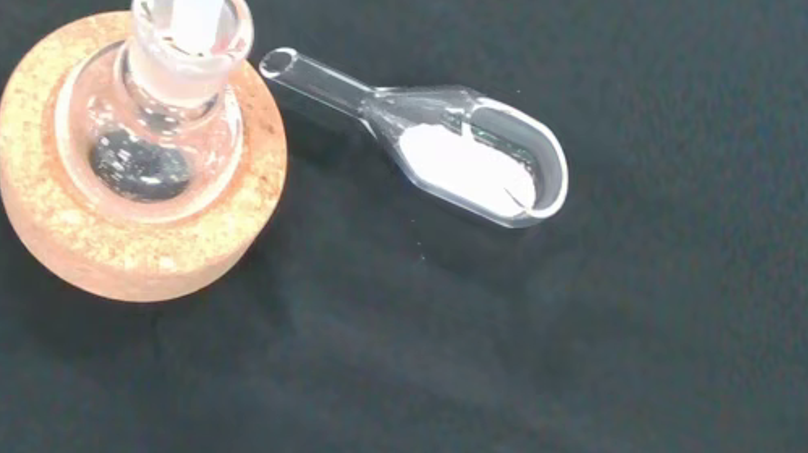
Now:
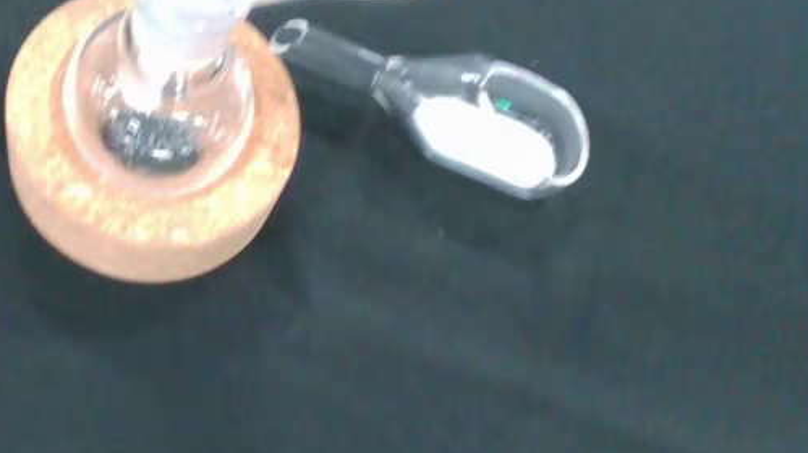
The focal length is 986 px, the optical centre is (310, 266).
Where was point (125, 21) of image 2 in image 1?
[122, 55]
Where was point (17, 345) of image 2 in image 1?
[3, 364]
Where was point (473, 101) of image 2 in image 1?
[457, 130]
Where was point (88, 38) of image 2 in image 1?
[82, 66]
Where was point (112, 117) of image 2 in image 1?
[103, 145]
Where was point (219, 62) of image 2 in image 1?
[212, 99]
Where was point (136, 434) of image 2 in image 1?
out of view
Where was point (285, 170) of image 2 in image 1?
[272, 200]
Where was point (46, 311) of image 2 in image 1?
[32, 330]
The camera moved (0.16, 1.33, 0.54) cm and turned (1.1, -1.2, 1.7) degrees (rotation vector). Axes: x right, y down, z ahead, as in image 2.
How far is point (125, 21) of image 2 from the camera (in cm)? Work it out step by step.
Same point in image 1: (122, 55)
Lens distortion: small
Without the rotation = (122, 55) rotated by (-1.1, 1.2, -1.7) degrees = (138, 81)
Disparity in y = 81 - 21 = 60 px
Pixels from centre = 81 - 266 = -185 px
Depth = (focal length · move down - pixels from centre · move ahead) / disparity = (986 · 1.33 - (-185) · 0.54) / 60 = (1311.38 - (-99.9)) / 60 = 1411.28 / 60 = 23.5 cm
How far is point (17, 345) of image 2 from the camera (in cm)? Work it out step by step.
Same point in image 1: (3, 364)
Lens distortion: small
Without the rotation = (3, 364) rotated by (-1.1, 1.2, -1.7) degrees = (28, 391)
Disparity in y = 391 - 345 = 46 px
Pixels from centre = 391 - 266 = 125 px
Depth = (focal length · move down - pixels from centre · move ahead) / disparity = (986 · 1.33 - 125 · 0.54) / 46 = (1311.38 - 67.5) / 46 = 1243.88 / 46 = 27.0 cm
